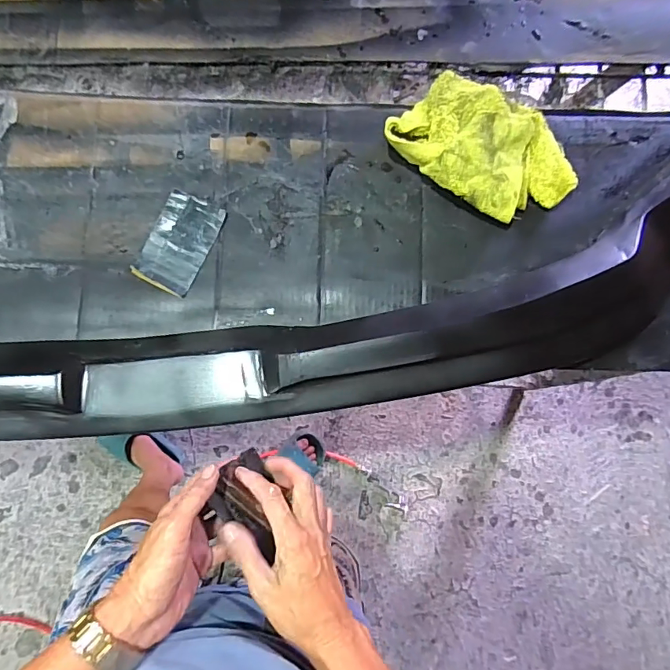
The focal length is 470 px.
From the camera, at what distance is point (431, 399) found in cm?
135.0

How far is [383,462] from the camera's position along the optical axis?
4.311ft

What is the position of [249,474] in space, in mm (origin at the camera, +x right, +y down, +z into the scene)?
(-77, 127, 430)

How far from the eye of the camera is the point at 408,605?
50.61 inches

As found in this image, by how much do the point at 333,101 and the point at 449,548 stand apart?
118.9cm

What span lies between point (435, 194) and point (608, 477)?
1.208m

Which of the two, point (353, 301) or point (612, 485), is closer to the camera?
point (353, 301)

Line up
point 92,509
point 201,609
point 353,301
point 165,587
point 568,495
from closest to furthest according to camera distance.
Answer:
point 165,587 → point 201,609 → point 353,301 → point 92,509 → point 568,495

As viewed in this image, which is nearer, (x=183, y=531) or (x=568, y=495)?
(x=183, y=531)

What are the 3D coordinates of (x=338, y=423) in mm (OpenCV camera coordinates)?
(10, 245, 1314)

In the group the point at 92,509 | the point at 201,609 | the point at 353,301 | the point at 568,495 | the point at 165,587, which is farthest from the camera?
the point at 568,495

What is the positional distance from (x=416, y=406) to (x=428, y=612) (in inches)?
21.92

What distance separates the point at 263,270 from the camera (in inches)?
22.15

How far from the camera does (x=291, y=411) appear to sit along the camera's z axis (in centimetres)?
50.4

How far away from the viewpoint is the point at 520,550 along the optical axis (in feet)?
4.395

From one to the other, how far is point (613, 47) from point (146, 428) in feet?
2.388

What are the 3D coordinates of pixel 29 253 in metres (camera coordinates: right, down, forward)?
(-0.357, -0.095, 0.554)

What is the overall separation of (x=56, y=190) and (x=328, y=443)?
932 millimetres

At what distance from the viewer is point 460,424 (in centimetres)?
135.2

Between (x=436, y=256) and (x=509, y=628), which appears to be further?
(x=509, y=628)

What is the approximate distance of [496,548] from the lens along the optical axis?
133.8cm

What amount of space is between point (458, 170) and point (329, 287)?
19.5cm

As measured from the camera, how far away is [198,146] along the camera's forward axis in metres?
0.579
